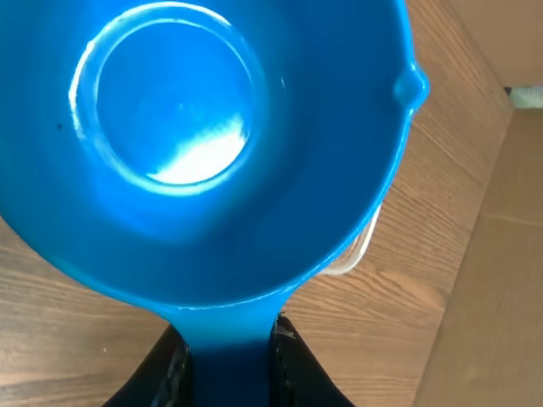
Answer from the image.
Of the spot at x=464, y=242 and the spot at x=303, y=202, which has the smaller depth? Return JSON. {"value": "spot at x=303, y=202"}
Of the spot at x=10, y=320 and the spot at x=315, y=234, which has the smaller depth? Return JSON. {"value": "spot at x=315, y=234"}
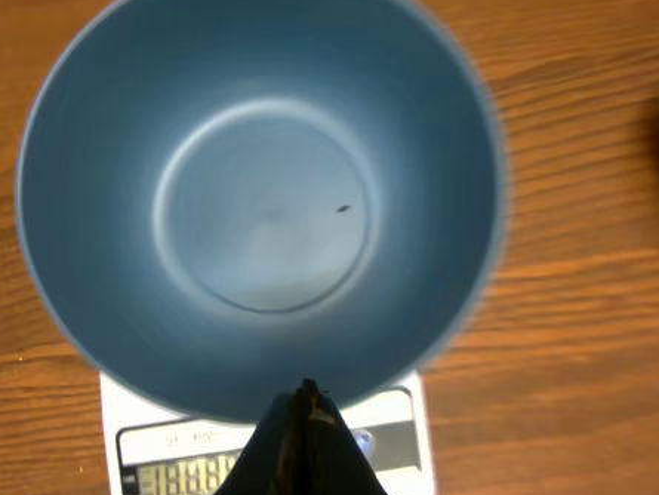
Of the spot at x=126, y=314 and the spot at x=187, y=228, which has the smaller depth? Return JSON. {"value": "spot at x=126, y=314"}
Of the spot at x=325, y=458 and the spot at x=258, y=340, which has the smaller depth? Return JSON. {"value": "spot at x=325, y=458"}
